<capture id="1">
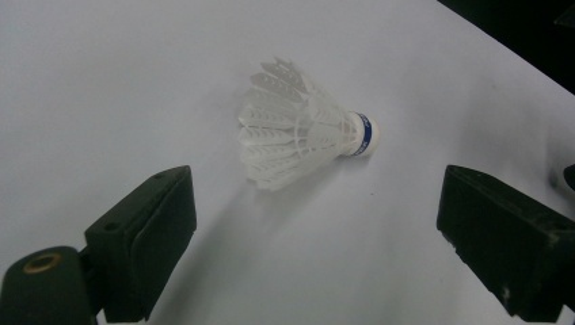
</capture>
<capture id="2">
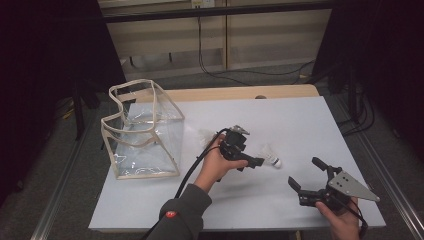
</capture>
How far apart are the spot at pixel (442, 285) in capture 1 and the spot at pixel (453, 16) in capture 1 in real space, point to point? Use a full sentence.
The spot at pixel (442, 285) in capture 1 and the spot at pixel (453, 16) in capture 1 sit about 29.0 cm from each other.
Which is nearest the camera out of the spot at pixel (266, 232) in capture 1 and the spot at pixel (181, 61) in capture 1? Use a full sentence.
Weighing the spot at pixel (266, 232) in capture 1 against the spot at pixel (181, 61) in capture 1 for camera distance, the nearer is the spot at pixel (266, 232) in capture 1.
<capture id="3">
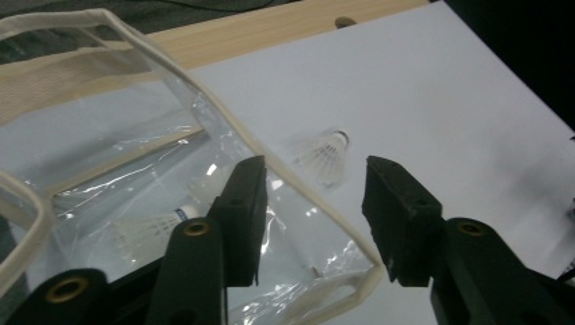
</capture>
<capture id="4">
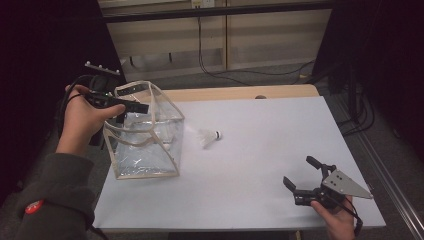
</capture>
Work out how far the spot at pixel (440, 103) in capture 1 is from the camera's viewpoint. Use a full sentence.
The scene depth at the spot at pixel (440, 103) in capture 1 is 24.0 cm.
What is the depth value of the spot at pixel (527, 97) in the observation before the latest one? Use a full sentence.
The image puts the spot at pixel (527, 97) in the observation before the latest one at a depth of 55.2 cm.
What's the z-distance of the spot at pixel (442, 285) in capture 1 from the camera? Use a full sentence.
Measured from the camera, the spot at pixel (442, 285) in capture 1 is 16.4 cm away.
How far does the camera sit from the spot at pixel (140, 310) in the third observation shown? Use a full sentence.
Measured from the camera, the spot at pixel (140, 310) in the third observation shown is 6.2 cm away.
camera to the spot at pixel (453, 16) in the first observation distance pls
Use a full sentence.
Relative to the camera, the spot at pixel (453, 16) in the first observation sits at a depth of 31.7 cm.
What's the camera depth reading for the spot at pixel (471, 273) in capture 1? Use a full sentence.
From where the picture was taken, the spot at pixel (471, 273) in capture 1 is about 17.2 cm away.
